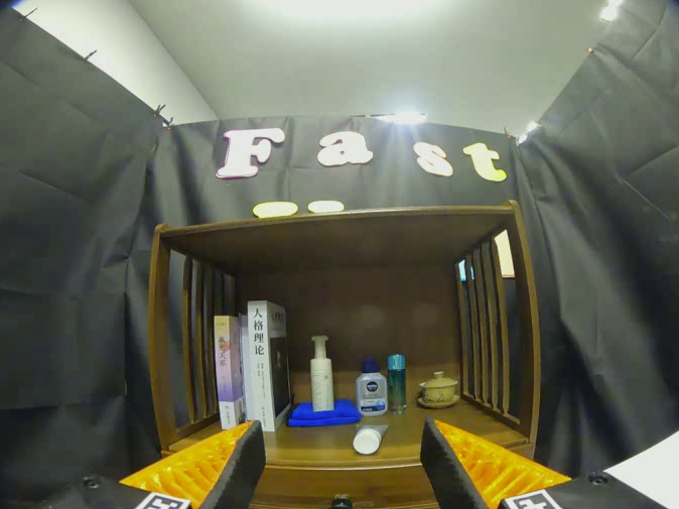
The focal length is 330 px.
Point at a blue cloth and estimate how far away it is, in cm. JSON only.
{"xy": [305, 418], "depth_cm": 57.2}
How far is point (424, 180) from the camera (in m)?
1.435
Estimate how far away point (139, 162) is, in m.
1.155
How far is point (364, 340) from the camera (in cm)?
76.4
